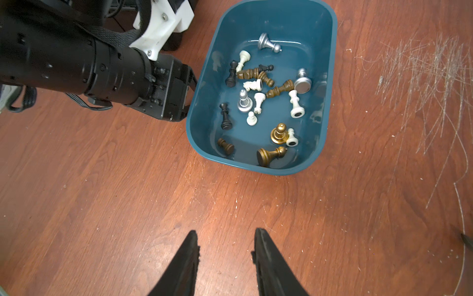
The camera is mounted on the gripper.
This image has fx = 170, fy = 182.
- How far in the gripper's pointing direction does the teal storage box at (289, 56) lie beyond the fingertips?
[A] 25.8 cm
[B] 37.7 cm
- A
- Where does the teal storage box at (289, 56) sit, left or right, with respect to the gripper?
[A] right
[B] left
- A
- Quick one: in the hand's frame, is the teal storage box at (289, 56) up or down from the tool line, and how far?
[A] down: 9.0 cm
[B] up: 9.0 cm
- B
